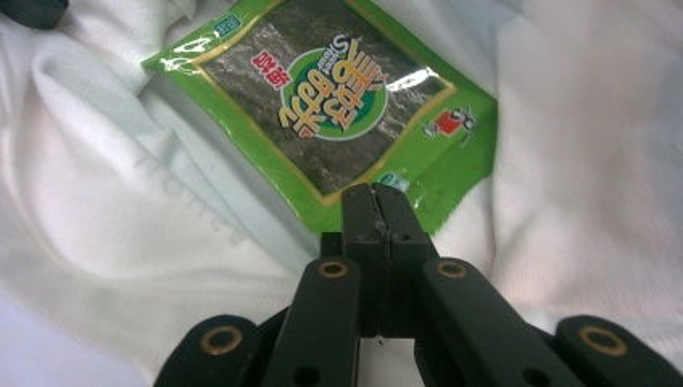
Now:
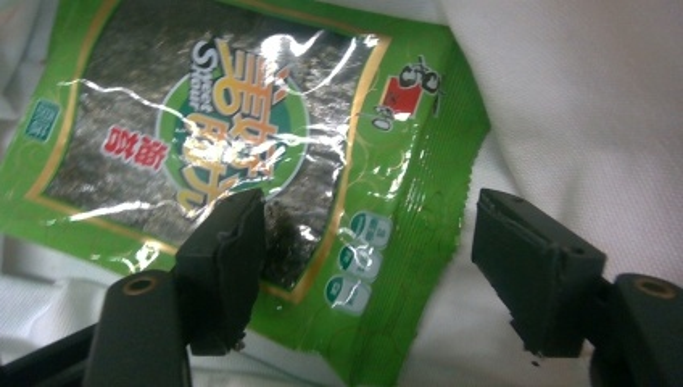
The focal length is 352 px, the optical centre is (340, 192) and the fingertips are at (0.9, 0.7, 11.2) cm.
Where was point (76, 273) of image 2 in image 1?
[175, 127]
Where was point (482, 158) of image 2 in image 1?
[474, 193]
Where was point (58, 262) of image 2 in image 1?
[166, 115]
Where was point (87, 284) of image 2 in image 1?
[179, 138]
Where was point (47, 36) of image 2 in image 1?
out of view
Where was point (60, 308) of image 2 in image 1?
[162, 142]
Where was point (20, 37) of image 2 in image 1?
out of view
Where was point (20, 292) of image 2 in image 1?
[142, 116]
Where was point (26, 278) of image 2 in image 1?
[146, 110]
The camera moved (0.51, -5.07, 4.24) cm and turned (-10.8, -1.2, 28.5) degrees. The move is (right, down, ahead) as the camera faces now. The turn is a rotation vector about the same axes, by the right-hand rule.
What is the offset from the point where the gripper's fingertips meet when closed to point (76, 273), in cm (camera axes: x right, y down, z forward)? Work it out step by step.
In image 1: (175, 127)
Lens distortion: small
With the camera's turn undone = (175, 127) rotated by (10.8, 1.2, -28.5) degrees = (151, 148)
Parallax in y = 148 - 273 = -125 px
Pixels from centre = 148 - 192 = -44 px
Depth = (focal length * move down - pixels from centre * move ahead) / parallax = (352 * (-5.07) - (-44) * 4.24) / (-125) = (-1784.64 - (-186.56)) / (-125) = -1598.08 / (-125) = 12.8 cm
Right of the camera ~ -9.8 cm
Down from the camera ~ 2.9 cm
From the fingertips = (right, down, depth) - fingertips = (-9.8, 2.9, 12.8) - (0.9, 0.7, 11.2) = (-10.7, 2.2, 1.6) cm
Between the fingers? no
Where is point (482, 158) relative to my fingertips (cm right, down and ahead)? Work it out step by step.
In image 1: (474, 193)
Lens distortion: small
With the camera's turn undone = (474, 193) rotated by (10.8, 1.2, -28.5) degrees = (454, 59)
Parallax in y = 59 - 158 = -99 px
Pixels from centre = 59 - 192 = -133 px
Depth = (focal length * move down - pixels from centre * move ahead) / parallax = (352 * (-5.07) - (-133) * 4.24) / (-99) = (-1784.64 - (-563.92)) / (-99) = -1220.72 / (-99) = 12.3 cm
Right of the camera = (x - centre x) * depth / focal length = (482 - 340) * 12.3 / 352 = 5.0 cm
Down from the camera = (y - centre y) * depth / focal length = (158 - 192) * 12.3 / 352 = -1.2 cm
From the fingertips = (right, down, depth) - fingertips = (5.0, -1.2, 12.3) - (0.9, 0.7, 11.2) = (4.1, -1.9, 1.1) cm
Between the fingers? no
